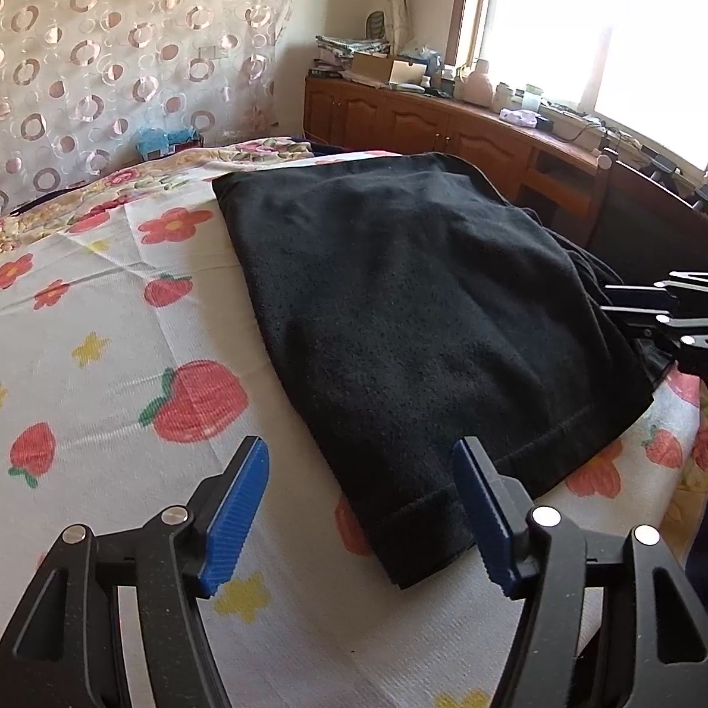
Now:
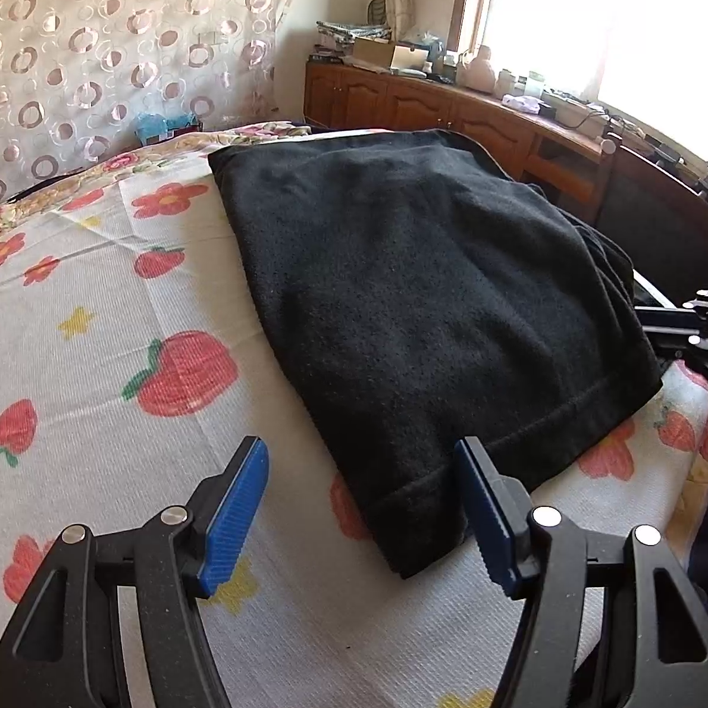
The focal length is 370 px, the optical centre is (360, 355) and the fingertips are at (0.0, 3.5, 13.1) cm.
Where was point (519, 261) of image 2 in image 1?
[512, 291]
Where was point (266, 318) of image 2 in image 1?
[273, 350]
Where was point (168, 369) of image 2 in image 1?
[182, 397]
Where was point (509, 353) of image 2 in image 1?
[501, 382]
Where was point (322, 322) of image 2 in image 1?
[325, 355]
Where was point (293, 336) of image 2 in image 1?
[299, 368]
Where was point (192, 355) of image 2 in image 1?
[204, 384]
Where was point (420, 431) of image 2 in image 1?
[418, 456]
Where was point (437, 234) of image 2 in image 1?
[434, 266]
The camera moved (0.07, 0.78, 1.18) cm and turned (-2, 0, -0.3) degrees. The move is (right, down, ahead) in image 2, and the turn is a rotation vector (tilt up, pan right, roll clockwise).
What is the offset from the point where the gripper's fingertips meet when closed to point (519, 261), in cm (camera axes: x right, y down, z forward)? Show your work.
Same point in image 1: (512, 291)
Lens distortion: too large to triangulate
Depth by eye ≈ 18.2 cm
Right of the camera ≈ 8.6 cm
Down from the camera ≈ -5.1 cm
From the fingertips = (right, down, depth) - fingertips = (8.6, -5.1, 18.2) - (0.0, 3.5, 13.1) = (8.6, -8.6, 5.1) cm
Would the fingertips close on that exact spot? no
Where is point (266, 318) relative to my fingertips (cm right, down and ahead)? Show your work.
Same point in image 1: (273, 350)
Lens distortion: small
With the camera's turn undone = (273, 350) rotated by (2, 0, 0.3) degrees = (273, 337)
Shift in y = 337 - 318 = 19 px
Pixels from centre = 337 - 355 = -18 px
Depth = (focal length · move down - pixels from centre · move ahead) / shift = (370 · 0.78 - (-18) · 1.18) / 19 = (288.6 - (-21.24)) / 19 = 309.84 / 19 = 16.3 cm
Right of the camera ≈ -4.3 cm
Down from the camera ≈ -1.7 cm
From the fingertips = (right, down, depth) - fingertips = (-4.3, -1.7, 16.3) - (0.0, 3.5, 13.1) = (-4.3, -5.2, 3.2) cm
Would the fingertips close on that exact spot? no
